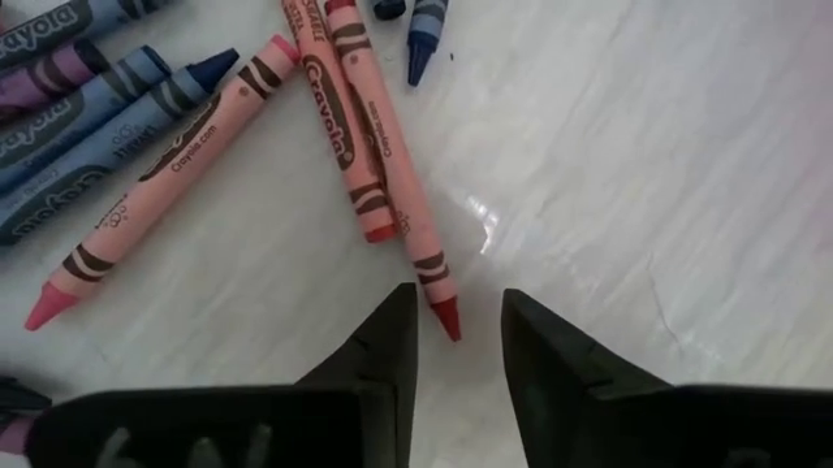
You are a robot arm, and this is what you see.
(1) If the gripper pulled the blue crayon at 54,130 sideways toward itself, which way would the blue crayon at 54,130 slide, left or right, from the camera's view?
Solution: right
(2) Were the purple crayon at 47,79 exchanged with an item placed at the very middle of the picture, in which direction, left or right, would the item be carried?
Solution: left
